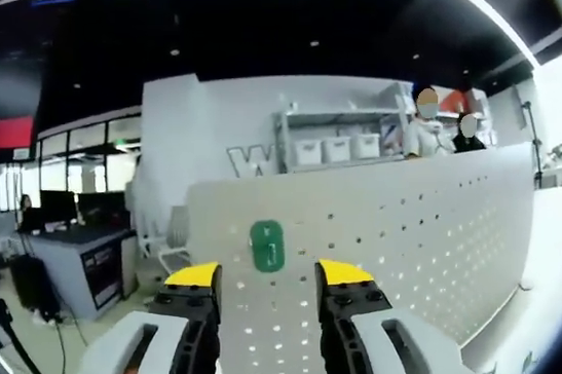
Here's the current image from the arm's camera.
Determine the physical width of the green hook at 267,247. (Unit: millimeters)
27 millimeters wide.
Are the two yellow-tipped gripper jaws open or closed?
They are open.
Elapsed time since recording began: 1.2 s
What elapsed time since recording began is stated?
The stated elapsed time is 1.2 s.
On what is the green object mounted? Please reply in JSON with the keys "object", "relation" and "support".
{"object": "green object", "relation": "on", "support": "perforated panel"}
Work out how far the green hook at 267,247 is from the camera's viewpoint. (Unit: millimeters)
Its depth is about 163 millimeters.
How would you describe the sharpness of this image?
The image is somewhat soft and blurry, with little fine detail.
